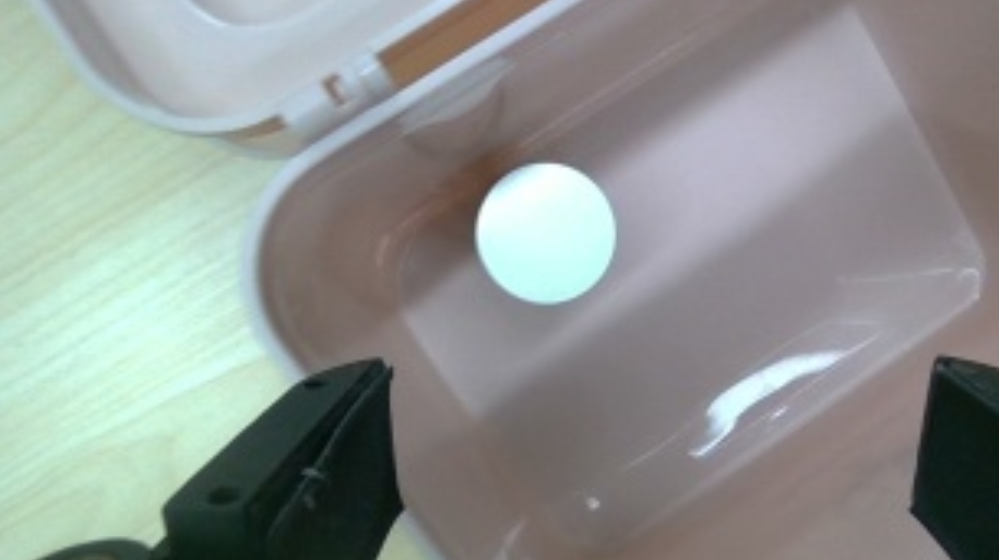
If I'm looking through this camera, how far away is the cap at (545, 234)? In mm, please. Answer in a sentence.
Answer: From the viewpoint of this photo, the cap at (545, 234) is 203mm away.
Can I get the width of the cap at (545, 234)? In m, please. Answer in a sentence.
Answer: The physical width of the cap at (545, 234) comes out to 0.040m.
